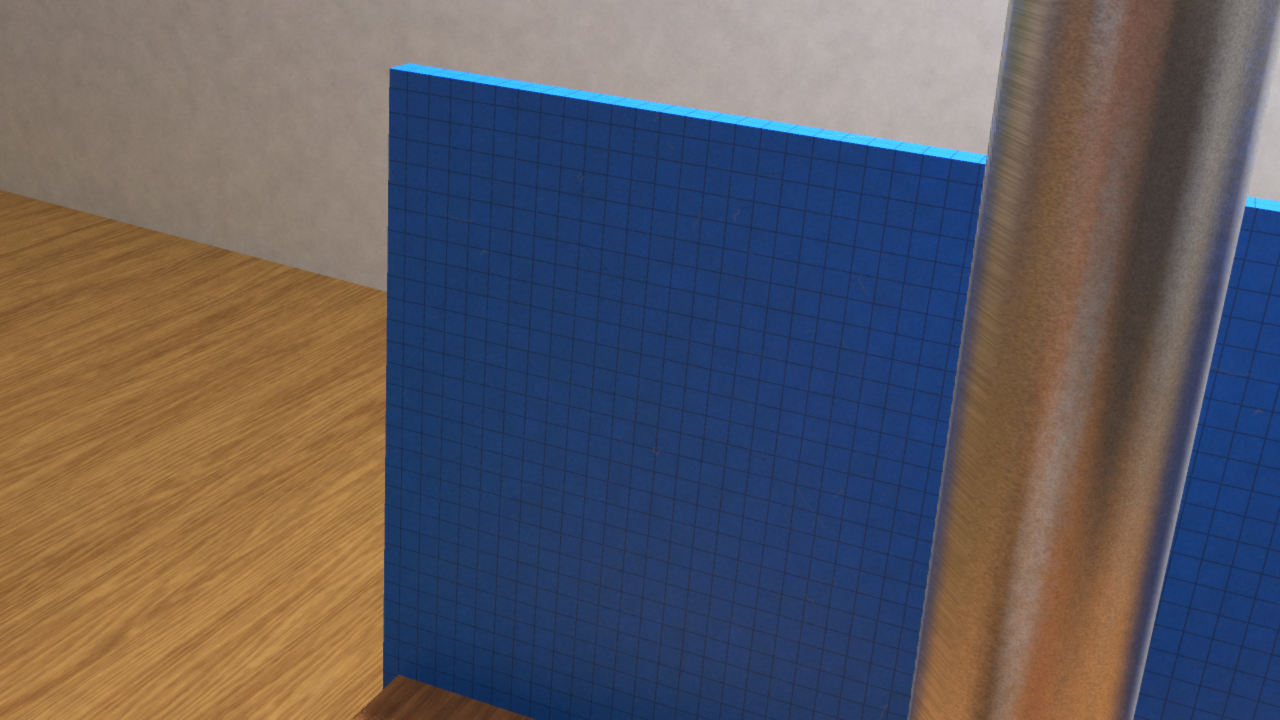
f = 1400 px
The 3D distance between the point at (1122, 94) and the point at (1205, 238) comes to 2.0 inches.
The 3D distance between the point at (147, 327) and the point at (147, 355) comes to 7.4 inches.
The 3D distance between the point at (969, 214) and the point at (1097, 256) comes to 10.3 inches.
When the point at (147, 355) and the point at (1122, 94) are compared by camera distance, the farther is the point at (147, 355).
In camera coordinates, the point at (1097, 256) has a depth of 15.4 inches.
